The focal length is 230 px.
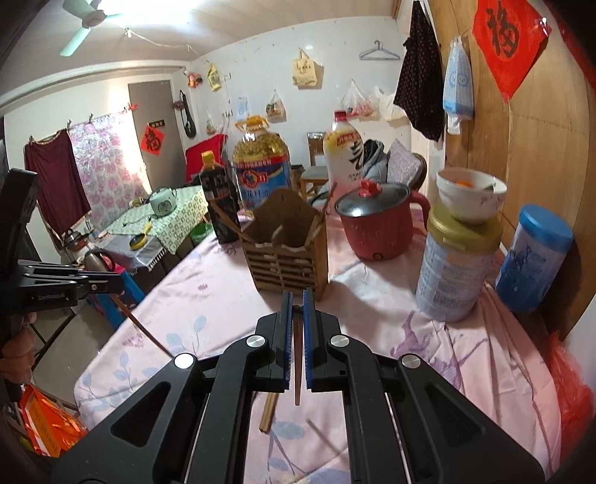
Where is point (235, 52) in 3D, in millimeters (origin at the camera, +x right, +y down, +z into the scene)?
(-775, -2282, 2055)

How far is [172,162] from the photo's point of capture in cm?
270.3

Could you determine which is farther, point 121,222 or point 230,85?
point 230,85

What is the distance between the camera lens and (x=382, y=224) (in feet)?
1.375

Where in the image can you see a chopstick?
[297, 357]

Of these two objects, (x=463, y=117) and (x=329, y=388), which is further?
(x=463, y=117)

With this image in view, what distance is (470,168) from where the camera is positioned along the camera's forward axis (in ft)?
2.278

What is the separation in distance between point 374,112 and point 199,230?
2114mm

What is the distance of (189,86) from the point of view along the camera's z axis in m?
2.372

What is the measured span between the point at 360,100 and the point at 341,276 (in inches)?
88.00

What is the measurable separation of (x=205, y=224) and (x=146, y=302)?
5.666 ft

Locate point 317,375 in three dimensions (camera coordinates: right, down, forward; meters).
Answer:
(0.006, 0.044, 0.064)

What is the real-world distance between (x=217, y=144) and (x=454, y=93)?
267.4 cm

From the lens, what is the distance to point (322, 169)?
2.429 metres

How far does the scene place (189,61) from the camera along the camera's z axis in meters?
2.172

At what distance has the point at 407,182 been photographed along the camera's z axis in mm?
929

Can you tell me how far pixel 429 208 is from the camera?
0.425m

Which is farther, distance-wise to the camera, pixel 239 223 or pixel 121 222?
pixel 121 222

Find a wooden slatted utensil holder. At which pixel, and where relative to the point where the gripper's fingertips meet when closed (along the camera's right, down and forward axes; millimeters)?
(287, 253), offset (-20, -11, 254)
